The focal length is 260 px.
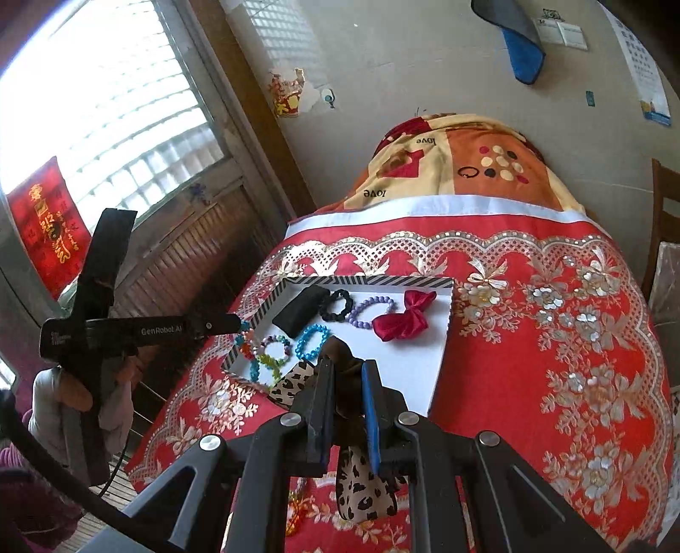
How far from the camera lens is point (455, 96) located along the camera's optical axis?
0.496 meters

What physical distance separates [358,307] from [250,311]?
0.845ft

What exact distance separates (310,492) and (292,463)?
24.6 cm

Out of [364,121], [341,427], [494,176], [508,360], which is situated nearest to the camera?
[341,427]

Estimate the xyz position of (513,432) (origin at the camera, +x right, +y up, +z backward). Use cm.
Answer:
(18.3, -13.9, -21.1)

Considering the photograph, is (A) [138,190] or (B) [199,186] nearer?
(A) [138,190]

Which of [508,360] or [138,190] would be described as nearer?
[508,360]

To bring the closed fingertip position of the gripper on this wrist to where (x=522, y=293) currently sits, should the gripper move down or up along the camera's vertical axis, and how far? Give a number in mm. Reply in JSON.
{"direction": "up", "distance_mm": 50}

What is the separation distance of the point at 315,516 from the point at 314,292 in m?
0.353

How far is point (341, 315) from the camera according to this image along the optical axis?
420mm

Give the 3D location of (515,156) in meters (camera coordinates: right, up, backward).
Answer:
(0.412, 0.347, -0.452)

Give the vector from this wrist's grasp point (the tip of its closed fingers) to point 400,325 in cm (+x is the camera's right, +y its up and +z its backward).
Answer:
(7.7, 0.5, -21.8)

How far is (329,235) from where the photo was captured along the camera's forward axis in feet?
1.880

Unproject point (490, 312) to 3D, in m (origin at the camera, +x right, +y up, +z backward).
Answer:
(0.212, -0.014, -0.333)

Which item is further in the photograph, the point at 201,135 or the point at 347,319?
the point at 201,135

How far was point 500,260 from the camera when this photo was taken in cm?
38.1

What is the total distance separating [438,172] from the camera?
49.4 centimetres

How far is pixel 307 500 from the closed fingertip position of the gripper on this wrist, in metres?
0.220

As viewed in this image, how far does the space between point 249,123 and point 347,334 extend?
0.756 m

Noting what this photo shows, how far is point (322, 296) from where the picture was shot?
45.9cm

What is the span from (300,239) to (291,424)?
0.579m

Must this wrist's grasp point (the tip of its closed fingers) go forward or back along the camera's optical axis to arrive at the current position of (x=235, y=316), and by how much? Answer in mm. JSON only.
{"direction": "forward", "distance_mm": 107}

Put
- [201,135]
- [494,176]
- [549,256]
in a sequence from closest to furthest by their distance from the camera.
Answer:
1. [549,256]
2. [494,176]
3. [201,135]

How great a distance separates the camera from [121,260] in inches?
5.07

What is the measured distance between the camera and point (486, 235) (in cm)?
40.4

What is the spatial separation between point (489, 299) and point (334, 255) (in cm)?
31.8

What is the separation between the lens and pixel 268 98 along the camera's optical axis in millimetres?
679
